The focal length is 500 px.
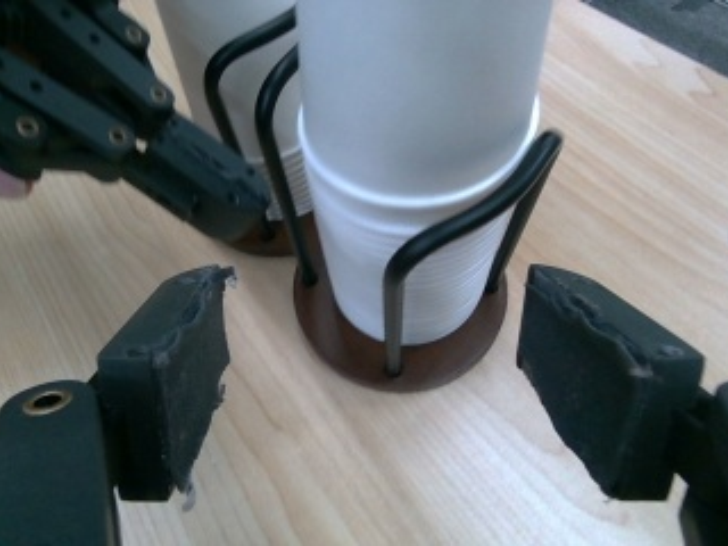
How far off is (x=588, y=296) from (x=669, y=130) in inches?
10.89

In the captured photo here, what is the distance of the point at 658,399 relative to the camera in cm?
7.0

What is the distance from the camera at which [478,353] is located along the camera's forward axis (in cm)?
23.3

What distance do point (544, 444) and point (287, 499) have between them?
0.381 feet

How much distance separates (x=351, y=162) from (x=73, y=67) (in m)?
0.093

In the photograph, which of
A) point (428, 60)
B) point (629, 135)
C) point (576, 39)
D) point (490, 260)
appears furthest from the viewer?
point (576, 39)

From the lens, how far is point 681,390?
0.228 ft

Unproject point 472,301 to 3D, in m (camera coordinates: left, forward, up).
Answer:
(-0.047, 0.223, -0.013)

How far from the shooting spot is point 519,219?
185 millimetres

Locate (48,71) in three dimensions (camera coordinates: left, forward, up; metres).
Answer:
(0.101, 0.151, 0.065)

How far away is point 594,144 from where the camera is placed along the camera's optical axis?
0.996ft

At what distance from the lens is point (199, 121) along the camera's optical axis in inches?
9.11

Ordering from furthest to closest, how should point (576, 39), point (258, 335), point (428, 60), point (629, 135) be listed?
point (576, 39) → point (629, 135) → point (258, 335) → point (428, 60)

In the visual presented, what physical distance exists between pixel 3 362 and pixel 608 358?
0.299 m

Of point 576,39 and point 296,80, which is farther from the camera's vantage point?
point 576,39

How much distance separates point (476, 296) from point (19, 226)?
11.27 inches

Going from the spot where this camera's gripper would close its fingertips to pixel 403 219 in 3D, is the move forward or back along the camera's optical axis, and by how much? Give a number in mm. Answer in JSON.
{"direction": "forward", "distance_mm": 38}

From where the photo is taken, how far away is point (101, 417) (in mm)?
63

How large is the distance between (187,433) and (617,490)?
6.5cm

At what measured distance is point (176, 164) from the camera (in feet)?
0.492

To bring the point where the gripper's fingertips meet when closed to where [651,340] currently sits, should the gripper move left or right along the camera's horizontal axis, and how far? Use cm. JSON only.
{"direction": "right", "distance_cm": 3.9}

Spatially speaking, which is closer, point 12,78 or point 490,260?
point 12,78

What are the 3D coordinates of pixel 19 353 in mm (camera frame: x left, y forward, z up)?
(190, 260, -45)

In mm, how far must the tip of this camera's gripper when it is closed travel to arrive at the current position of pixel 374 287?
80

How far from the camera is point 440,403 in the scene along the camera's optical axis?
23.4 centimetres

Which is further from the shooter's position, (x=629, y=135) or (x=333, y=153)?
(x=629, y=135)

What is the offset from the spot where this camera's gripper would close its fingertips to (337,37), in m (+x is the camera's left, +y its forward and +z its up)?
(0.008, 0.002, 0.062)
